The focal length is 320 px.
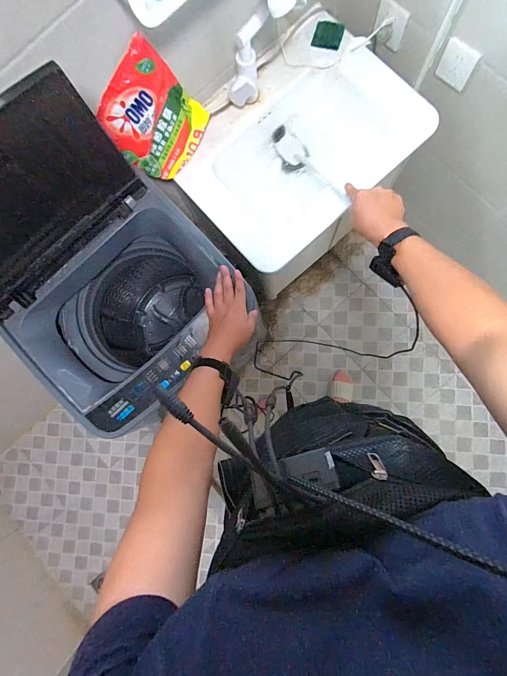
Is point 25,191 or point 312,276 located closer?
point 25,191

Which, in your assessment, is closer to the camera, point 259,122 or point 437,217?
point 259,122

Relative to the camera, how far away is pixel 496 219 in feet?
3.417

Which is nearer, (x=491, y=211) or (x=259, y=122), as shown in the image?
(x=259, y=122)

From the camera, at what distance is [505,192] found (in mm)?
970

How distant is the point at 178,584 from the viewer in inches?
12.06

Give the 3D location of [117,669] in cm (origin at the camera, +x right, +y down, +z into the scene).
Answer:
(-9.2, 22.4, 21.8)

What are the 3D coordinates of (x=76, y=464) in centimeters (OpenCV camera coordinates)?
(-95.6, 68.4, 174.1)

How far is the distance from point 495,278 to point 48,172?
1373 millimetres

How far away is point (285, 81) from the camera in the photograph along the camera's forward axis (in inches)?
34.84

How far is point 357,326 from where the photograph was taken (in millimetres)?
1635

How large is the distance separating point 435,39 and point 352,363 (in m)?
1.185

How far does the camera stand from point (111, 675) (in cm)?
21.4

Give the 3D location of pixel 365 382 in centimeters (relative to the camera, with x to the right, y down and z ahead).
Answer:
(55.9, 21.9, 160.0)

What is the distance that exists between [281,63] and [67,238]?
2.433 ft

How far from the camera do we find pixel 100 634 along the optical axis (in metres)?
0.251

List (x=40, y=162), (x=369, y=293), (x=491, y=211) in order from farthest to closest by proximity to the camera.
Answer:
(x=369, y=293), (x=491, y=211), (x=40, y=162)

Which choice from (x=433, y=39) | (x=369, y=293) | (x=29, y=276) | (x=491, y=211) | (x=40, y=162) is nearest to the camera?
(x=40, y=162)

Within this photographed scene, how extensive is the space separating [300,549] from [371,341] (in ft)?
4.852

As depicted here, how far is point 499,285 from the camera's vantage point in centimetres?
117.0

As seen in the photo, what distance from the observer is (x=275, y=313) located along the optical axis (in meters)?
1.670

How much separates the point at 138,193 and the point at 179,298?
571 mm

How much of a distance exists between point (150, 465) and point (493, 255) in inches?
50.20
